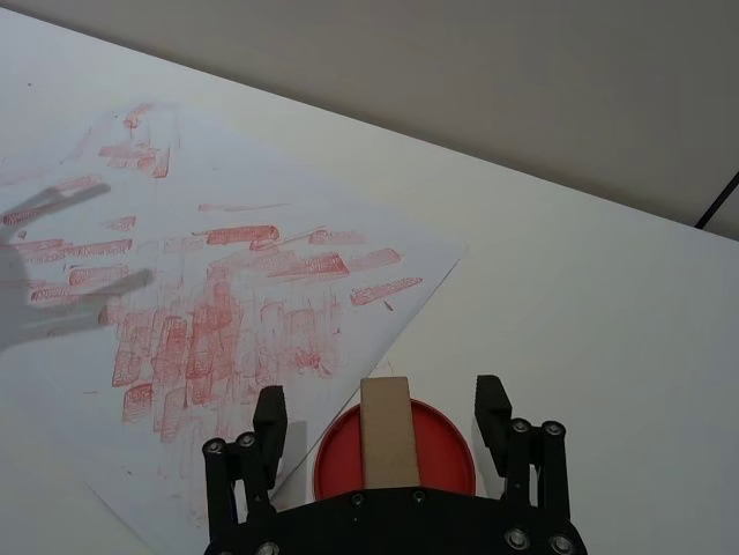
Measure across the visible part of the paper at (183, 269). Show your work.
True size ≈ 21.6 cm
Edge pixels: (54, 436), (275, 153)
Size in the image = √((275 - 54)² + (436 - 153)²) = 359 px
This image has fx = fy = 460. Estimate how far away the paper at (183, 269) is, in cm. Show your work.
Distance from the camera = focal length × true size / size in the image = 460 × 21.6 / 359 = 27.7 cm
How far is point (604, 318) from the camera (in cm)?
24.2
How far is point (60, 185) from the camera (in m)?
0.307
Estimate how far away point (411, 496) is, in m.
0.112
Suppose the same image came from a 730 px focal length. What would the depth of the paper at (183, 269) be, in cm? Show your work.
Distance from the camera = focal length × true size / size in the image = 730 × 21.6 / 359 = 43.9 cm
